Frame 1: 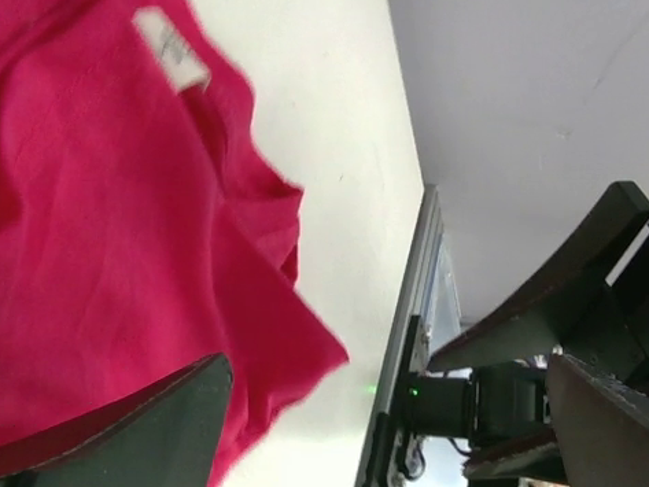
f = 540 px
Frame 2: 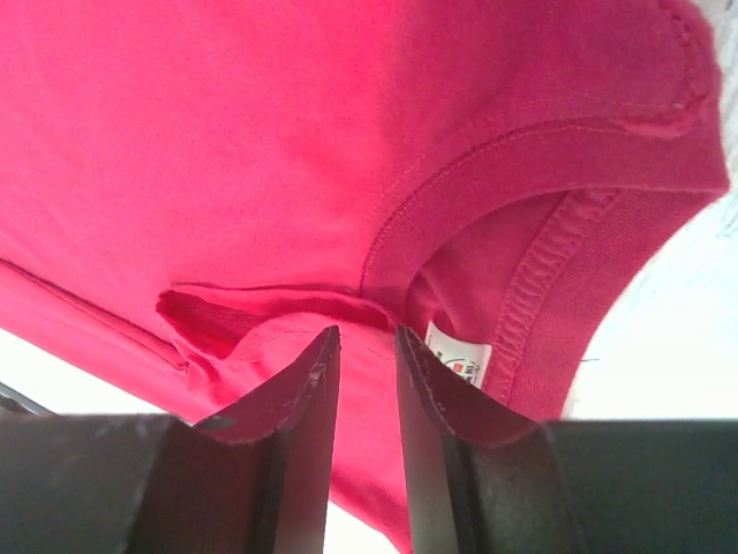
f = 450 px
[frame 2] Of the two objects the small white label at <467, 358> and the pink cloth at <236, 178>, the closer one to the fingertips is the small white label.
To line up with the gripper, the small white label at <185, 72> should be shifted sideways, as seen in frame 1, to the right.
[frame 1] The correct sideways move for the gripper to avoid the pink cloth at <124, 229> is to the right.
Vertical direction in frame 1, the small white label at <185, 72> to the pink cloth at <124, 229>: down.
